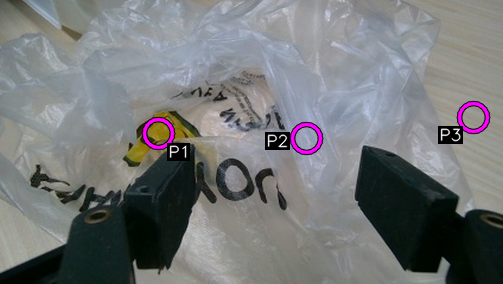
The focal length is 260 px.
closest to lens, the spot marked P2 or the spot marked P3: the spot marked P2
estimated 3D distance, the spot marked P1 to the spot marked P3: 248 mm
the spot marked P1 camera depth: 185 mm
